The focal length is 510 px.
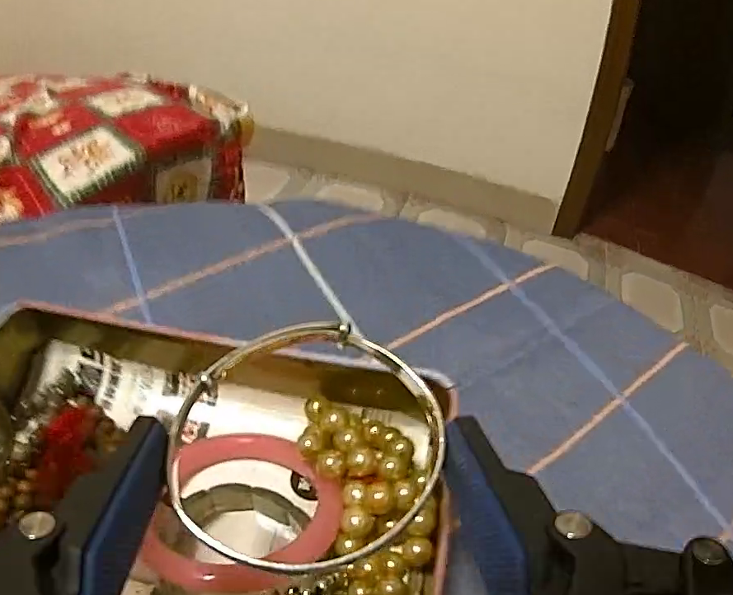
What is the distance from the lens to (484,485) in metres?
0.095

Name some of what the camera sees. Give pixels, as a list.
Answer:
- bangle (291,459)

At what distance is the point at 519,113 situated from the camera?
1194 mm

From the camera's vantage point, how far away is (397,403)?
198 millimetres

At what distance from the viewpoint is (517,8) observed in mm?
1010

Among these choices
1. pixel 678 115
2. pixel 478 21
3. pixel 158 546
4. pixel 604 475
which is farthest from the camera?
pixel 678 115

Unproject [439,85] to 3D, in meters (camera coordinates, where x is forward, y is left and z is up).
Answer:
(1.211, -0.200, 0.542)

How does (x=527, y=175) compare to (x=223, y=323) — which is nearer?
(x=223, y=323)

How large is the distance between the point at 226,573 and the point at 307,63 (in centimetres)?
135.4

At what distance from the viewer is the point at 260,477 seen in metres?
0.187

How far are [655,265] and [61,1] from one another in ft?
7.017

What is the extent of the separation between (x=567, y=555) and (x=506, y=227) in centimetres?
141.5

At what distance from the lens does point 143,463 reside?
0.094m

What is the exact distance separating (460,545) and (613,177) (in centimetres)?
185.1

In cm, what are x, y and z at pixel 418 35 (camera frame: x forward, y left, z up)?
(113.3, -14.6, 64.9)

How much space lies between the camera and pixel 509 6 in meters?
1.014

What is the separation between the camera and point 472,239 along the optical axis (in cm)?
30.2

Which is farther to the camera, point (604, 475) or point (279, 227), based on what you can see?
point (279, 227)
